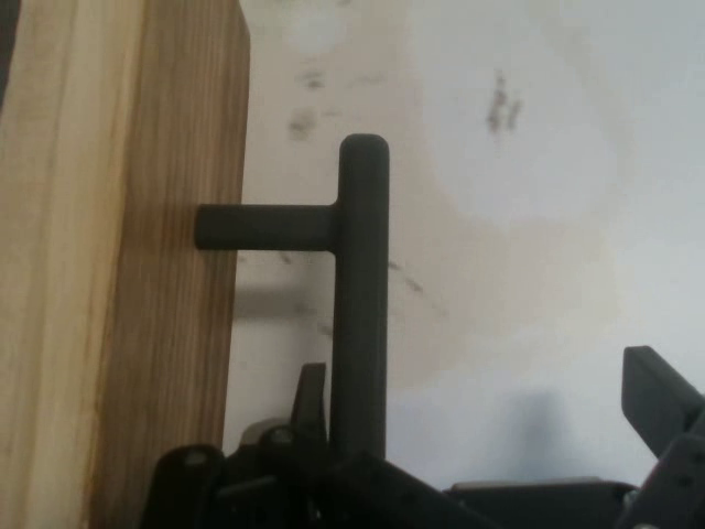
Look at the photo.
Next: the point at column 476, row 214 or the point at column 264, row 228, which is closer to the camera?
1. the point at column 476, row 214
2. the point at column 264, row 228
2.
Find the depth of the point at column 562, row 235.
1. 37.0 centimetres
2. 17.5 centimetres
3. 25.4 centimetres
3.
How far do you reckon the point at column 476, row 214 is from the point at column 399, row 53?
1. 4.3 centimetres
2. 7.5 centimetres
2.
